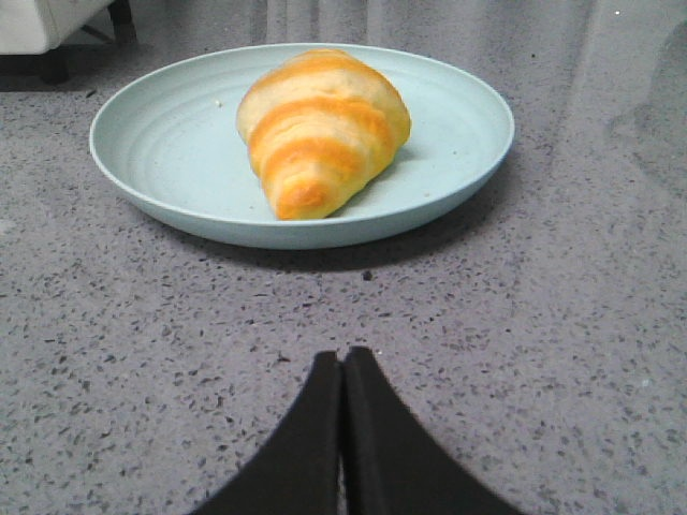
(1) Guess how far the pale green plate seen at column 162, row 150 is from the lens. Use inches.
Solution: ~10.9in
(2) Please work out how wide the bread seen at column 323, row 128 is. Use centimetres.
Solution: ~7.7cm
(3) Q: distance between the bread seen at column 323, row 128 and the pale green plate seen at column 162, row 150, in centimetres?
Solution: ~10.1cm
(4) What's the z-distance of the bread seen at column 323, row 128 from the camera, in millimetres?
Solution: ~227mm
